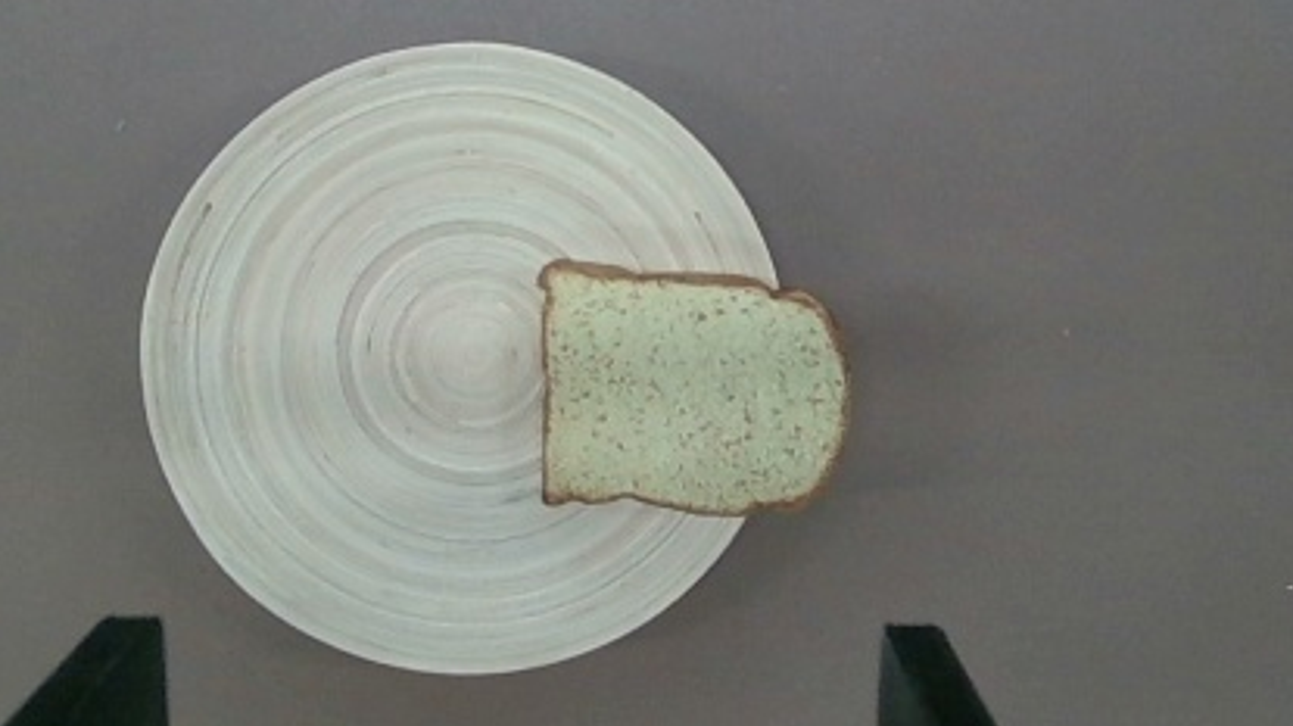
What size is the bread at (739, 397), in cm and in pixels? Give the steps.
Actual size ≈ 13.9 cm
Opposite edges: (547, 380), (848, 407)
Apparent size = √((848 - 547)² + (407 - 380)²) = 302 px
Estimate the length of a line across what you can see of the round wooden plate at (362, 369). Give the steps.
Actual size ≈ 29.8 cm
Opposite edges: (407, 667), (492, 43)
Apparent size = √((492 - 407)² + (667 - 43)²) = 630 px
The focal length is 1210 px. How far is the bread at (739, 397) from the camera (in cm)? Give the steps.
Depth = focal length × actual size / apparent size = 1210 × 13.9 / 302 = 55.7 cm
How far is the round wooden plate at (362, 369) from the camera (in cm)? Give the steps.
Depth = focal length × actual size / apparent size = 1210 × 29.8 / 630 = 57.2 cm
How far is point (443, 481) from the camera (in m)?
0.591
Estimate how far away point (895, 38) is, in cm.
58.1
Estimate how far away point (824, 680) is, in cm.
61.4
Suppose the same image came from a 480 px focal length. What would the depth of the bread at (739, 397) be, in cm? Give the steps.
Depth = focal length × actual size / apparent size = 480 × 13.9 / 302 = 22.1 cm
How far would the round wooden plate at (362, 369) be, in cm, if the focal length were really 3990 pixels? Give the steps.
Depth = focal length × actual size / apparent size = 3990 × 29.8 / 630 = 188.7 cm
